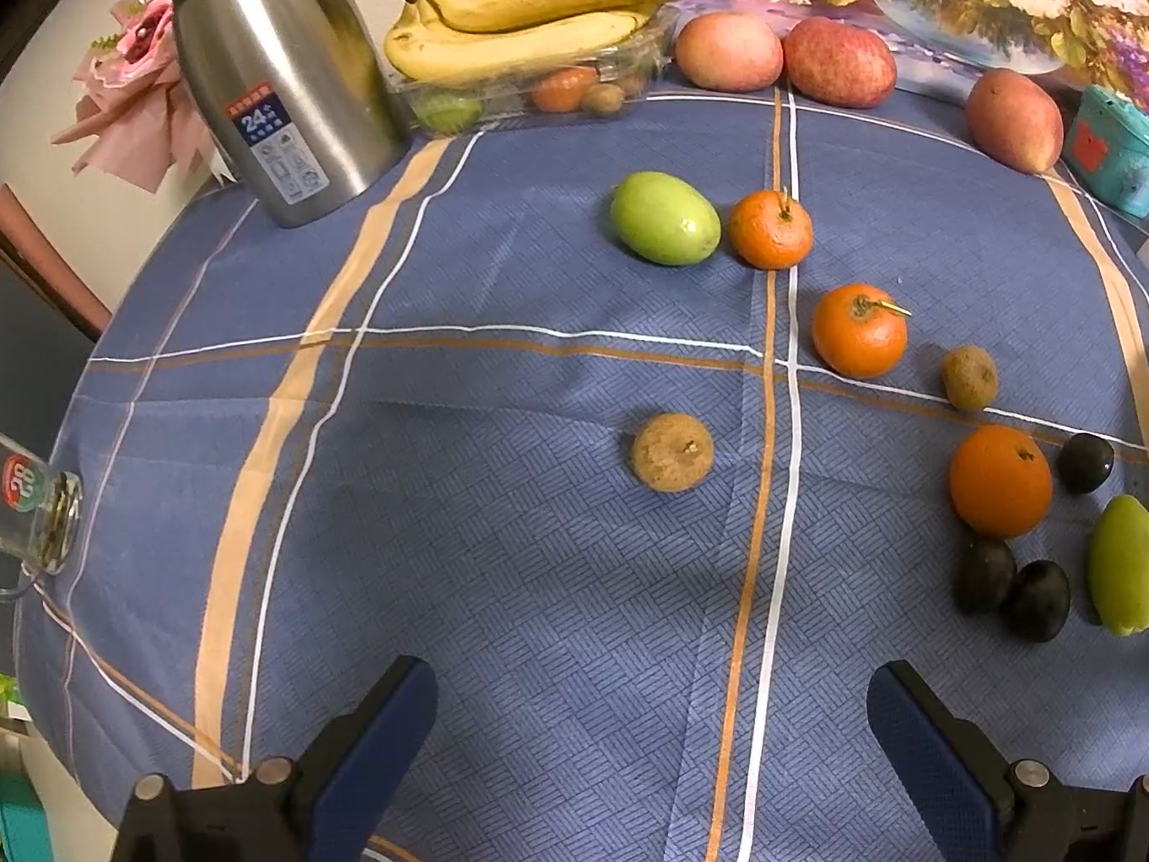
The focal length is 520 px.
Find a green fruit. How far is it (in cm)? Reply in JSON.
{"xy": [664, 221], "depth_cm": 18.8}
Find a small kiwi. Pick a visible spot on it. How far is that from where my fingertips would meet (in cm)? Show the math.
Where the fingertips would meet: at (646, 642), depth ≈ 13.1 cm
Small kiwi: at (673, 449), depth ≈ 16.2 cm
Ahead = object depth - fingertip depth = 16.2 - 13.1 = 3.1 cm
Right of the fingertips ≈ 0.9 cm
Down from the fingertips ≈ -5.3 cm
Total distance = √(ahead² + right² + down²) = √(3.1² + 0.9² + (-5.3)²) = 6.2 cm
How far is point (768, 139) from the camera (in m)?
0.24
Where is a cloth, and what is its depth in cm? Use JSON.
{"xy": [345, 442], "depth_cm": 19.6}
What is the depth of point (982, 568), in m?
0.14
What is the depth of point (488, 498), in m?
0.18
